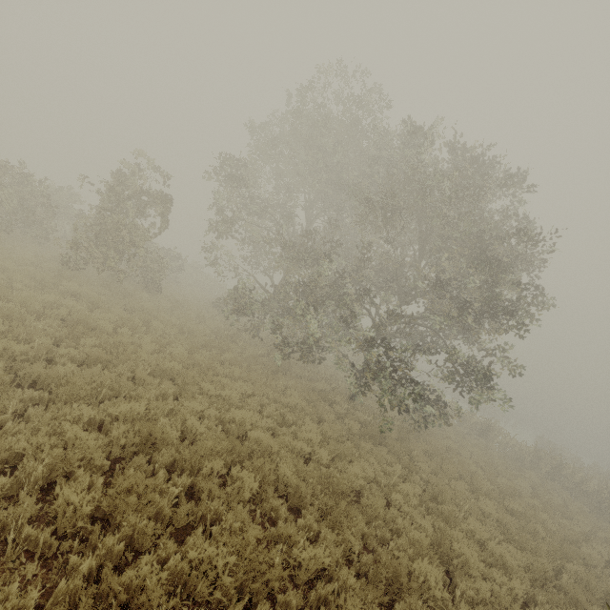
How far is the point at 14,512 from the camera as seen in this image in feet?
11.4

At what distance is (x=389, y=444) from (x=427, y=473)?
1.74 m

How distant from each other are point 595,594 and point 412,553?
242 inches

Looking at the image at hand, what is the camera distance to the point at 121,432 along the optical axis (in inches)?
204

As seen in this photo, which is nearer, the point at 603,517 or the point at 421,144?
the point at 421,144

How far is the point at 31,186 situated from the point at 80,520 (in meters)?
17.5

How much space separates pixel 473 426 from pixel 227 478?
894 inches

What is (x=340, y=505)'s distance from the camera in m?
5.78

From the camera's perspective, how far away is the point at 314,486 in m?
6.75

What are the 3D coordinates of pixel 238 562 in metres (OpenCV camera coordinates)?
(-0.84, 3.27, 3.87)

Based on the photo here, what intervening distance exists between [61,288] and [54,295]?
2053mm

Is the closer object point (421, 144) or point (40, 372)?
point (40, 372)

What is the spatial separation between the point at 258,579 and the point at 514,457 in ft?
74.4

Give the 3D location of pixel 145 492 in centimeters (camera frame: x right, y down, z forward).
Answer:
(-249, 292, 476)

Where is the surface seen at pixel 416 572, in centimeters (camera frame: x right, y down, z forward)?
(189, 455, 519)

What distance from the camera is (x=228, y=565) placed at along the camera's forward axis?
12.3 feet

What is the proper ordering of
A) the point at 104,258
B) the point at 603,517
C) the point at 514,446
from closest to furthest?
the point at 104,258
the point at 603,517
the point at 514,446

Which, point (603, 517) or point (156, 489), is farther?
point (603, 517)

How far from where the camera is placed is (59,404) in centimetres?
554

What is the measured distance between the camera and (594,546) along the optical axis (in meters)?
10.8

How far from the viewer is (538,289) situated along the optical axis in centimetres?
1116

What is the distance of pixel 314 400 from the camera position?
12.3m

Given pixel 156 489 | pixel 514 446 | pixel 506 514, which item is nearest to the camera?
pixel 156 489
